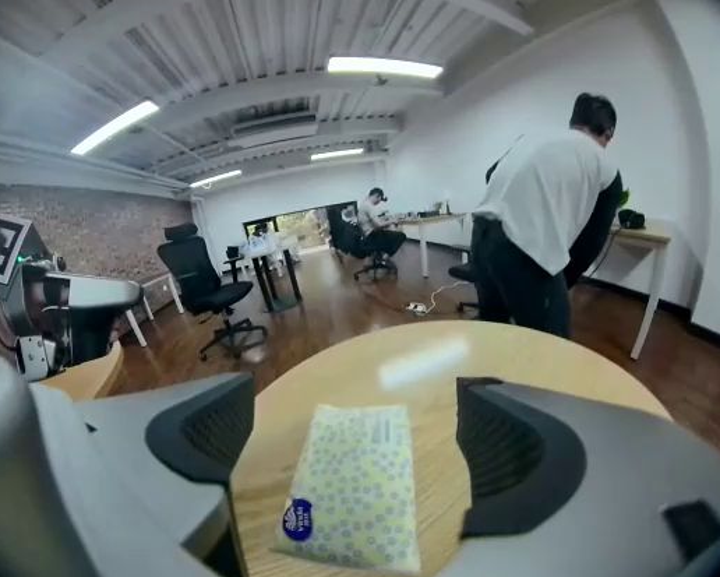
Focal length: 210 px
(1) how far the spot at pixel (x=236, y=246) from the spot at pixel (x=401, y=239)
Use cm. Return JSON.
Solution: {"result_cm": 205.7}
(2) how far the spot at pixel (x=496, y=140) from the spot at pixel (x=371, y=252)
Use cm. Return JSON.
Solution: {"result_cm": 221.3}
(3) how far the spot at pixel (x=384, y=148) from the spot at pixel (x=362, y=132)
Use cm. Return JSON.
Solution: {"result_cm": 115.6}
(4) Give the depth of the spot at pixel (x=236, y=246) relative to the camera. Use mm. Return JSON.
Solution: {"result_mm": 1992}
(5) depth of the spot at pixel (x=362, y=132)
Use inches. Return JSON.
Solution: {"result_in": 146.2}
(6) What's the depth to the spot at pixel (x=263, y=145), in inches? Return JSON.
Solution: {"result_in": 136.8}
